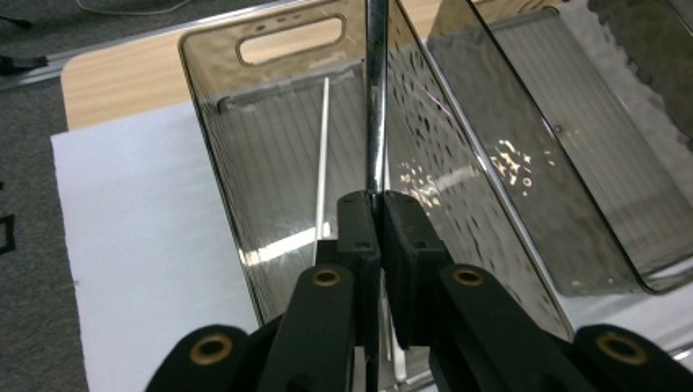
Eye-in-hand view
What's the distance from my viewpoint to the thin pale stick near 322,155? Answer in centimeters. Looks like 28.5 centimeters.
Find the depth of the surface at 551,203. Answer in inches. Approximately 9.7 inches.
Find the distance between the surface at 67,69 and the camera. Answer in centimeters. The camera is 33.2 centimeters from the surface at 67,69.
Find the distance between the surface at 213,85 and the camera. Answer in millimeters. That's 287 millimeters.
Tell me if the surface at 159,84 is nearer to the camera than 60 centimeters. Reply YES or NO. YES
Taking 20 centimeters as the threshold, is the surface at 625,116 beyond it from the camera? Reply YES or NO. YES
